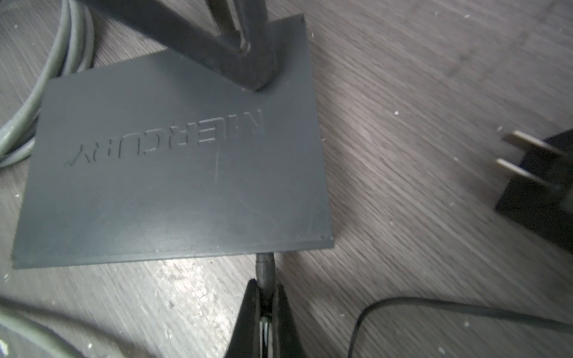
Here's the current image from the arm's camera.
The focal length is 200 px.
I'd like the distance from the camera to pixel <367, 179>. I need it in inches. Tell me briefly. Around 3.9 inches.
I'd like the distance from the camera to pixel <488, 231>. I need it in inches. Tell me briefly. Around 3.4 inches.
I'd like the distance from the camera to pixel <372, 158>. I need it in inches. Tell me briefly. Around 4.0 inches.
